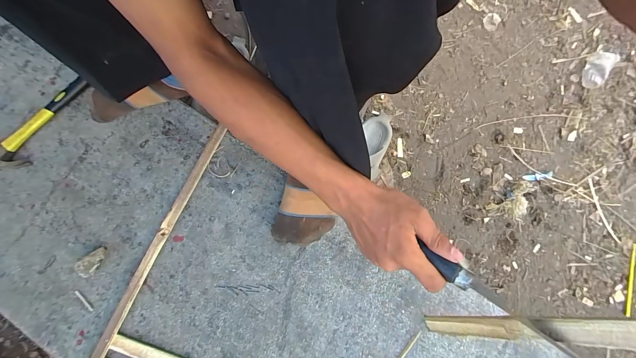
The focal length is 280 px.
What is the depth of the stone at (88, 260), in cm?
46.5
